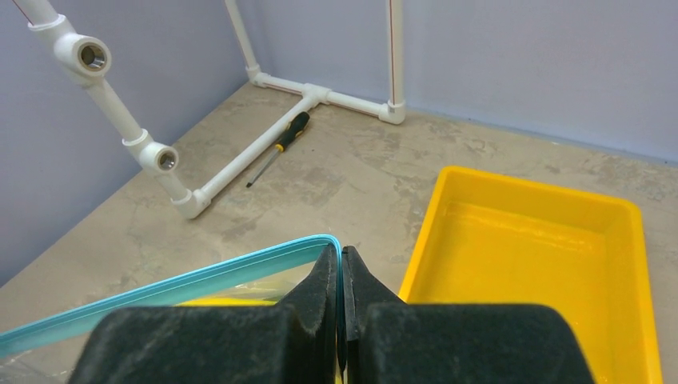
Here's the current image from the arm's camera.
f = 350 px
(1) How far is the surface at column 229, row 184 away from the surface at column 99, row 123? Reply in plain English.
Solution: Around 0.259 metres, point to point.
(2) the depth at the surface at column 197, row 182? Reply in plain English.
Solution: It's about 0.642 metres away.
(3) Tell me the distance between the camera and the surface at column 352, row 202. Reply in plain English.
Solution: That's 0.566 metres.
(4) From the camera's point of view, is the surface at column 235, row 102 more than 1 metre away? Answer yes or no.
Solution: No.
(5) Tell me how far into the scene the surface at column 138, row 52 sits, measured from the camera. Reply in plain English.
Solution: Its depth is about 0.644 metres.
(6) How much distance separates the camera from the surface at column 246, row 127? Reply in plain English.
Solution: About 0.736 metres from the camera.
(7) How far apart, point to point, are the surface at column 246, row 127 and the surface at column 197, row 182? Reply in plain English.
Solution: About 0.165 metres apart.
